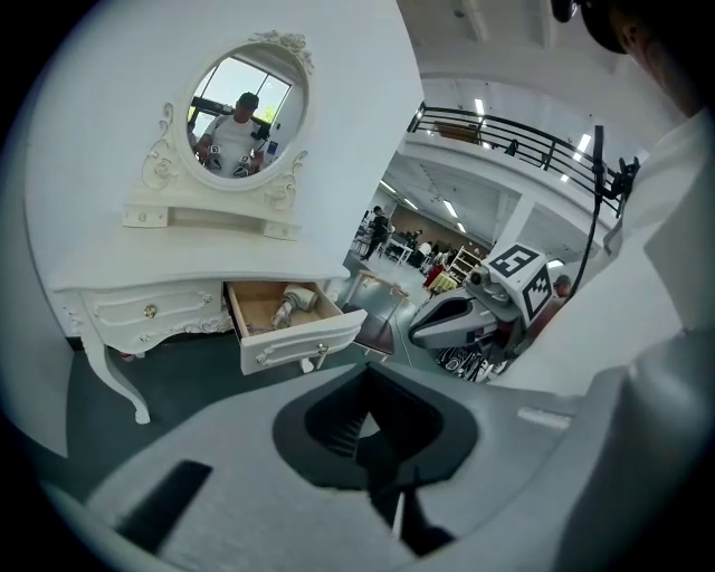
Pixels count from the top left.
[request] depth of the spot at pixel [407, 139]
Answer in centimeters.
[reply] Estimated at 253.9 cm.
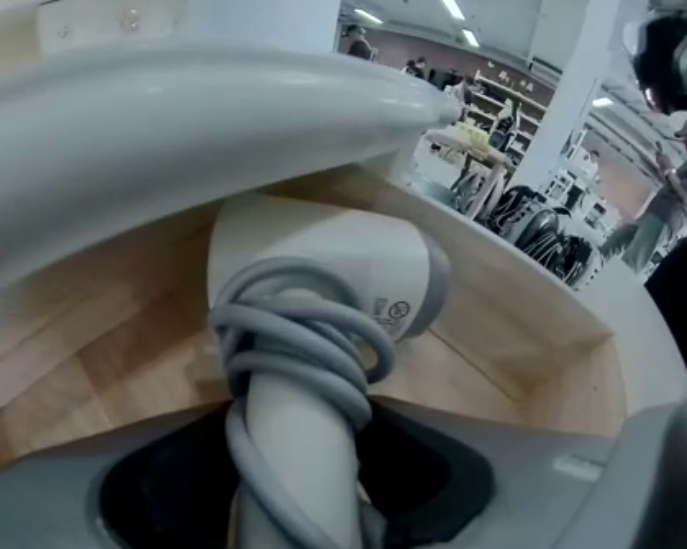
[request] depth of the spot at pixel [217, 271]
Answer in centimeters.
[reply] Estimated at 9.1 cm.
